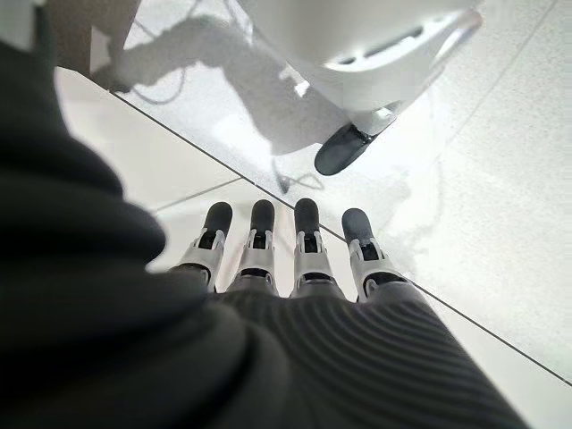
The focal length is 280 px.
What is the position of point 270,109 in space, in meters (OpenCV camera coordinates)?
(0.006, -0.181, 0.575)

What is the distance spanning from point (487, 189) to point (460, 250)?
0.12 metres

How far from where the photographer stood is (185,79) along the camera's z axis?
599 millimetres

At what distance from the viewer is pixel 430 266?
55.9 centimetres

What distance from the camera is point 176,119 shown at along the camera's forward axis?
60.7 cm

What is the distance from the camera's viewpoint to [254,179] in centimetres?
59.1

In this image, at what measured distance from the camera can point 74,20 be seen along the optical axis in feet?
1.97

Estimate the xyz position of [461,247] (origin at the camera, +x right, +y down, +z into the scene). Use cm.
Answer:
(37.2, 9.5, 54.9)

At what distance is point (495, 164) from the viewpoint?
1.706 ft

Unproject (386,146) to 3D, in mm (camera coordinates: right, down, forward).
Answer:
(229, -99, 544)

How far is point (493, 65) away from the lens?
0.50 meters

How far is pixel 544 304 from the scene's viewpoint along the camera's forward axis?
1.755 feet

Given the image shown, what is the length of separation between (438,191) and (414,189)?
0.139 feet

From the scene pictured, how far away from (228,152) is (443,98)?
1.366 feet

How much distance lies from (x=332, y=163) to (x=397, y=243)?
20.7 centimetres

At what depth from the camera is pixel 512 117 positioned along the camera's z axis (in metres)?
0.50

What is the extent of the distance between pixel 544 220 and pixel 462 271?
16.4 cm

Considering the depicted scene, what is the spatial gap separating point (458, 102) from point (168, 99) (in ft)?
1.85
